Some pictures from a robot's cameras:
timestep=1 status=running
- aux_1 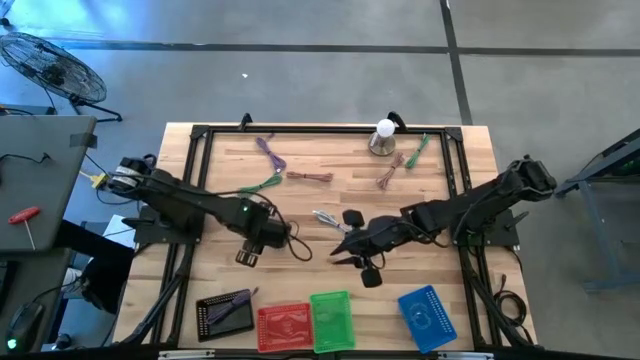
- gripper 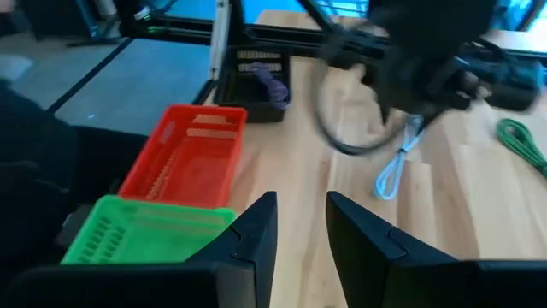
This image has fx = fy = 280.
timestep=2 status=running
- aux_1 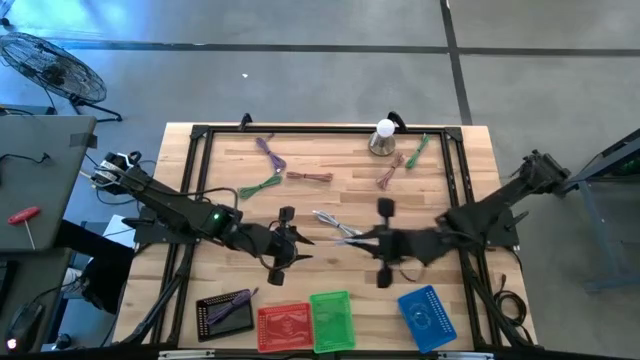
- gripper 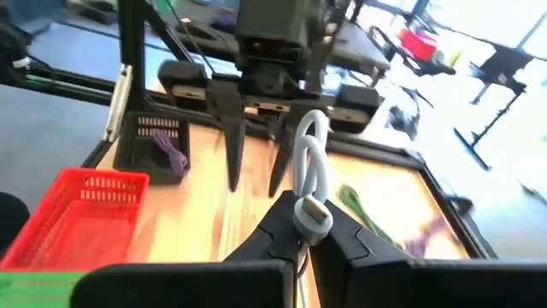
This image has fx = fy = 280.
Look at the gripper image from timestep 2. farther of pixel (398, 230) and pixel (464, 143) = pixel (464, 143)
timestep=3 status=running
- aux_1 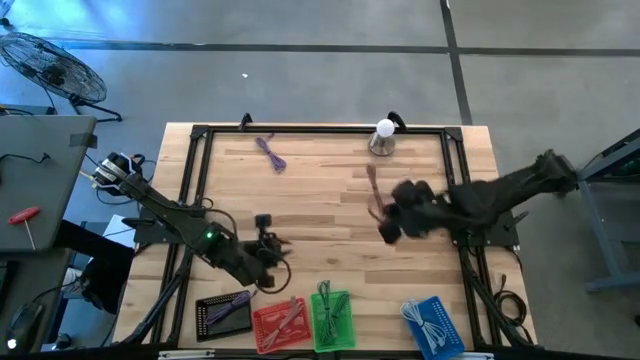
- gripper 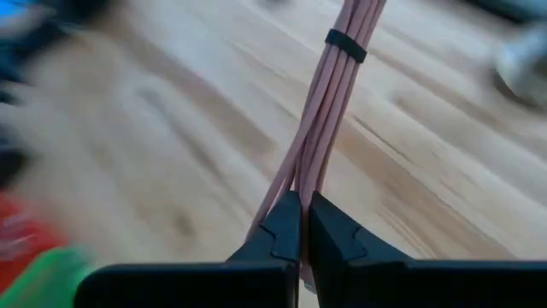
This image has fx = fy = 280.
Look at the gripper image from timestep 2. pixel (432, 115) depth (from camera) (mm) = 3406
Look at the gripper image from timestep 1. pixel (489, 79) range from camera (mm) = 226
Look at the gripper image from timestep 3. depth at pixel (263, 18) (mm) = 431
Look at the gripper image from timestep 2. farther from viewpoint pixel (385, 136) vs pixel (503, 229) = pixel (503, 229)
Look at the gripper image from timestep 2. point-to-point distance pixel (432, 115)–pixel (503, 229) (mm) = 1718
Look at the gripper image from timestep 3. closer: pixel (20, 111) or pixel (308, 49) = pixel (308, 49)
